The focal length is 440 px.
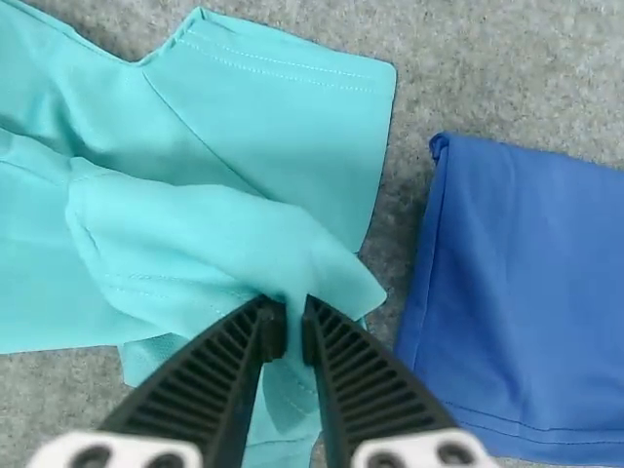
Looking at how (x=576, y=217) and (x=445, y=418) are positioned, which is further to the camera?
(x=576, y=217)

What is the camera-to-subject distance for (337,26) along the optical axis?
0.764 feet

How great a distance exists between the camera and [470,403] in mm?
217

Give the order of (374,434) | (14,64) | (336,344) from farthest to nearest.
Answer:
(14,64), (336,344), (374,434)

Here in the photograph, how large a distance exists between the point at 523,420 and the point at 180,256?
18.8cm

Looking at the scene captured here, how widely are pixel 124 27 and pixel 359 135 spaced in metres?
0.13

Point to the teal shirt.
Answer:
(225, 224)

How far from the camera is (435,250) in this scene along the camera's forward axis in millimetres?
219

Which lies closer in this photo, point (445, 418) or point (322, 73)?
point (445, 418)

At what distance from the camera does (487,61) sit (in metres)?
0.25

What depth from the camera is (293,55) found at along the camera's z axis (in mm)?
228

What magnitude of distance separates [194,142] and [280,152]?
43mm

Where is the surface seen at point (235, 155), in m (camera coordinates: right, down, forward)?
(-0.041, -0.038, 0.209)

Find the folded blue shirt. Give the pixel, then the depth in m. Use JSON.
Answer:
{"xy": [526, 293], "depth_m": 0.224}

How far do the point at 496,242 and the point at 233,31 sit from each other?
0.17 metres

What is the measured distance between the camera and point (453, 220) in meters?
0.22

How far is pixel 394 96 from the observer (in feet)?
0.78

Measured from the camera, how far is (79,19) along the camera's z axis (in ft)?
0.69

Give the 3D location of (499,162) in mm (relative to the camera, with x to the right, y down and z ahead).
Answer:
(90, -37, 223)
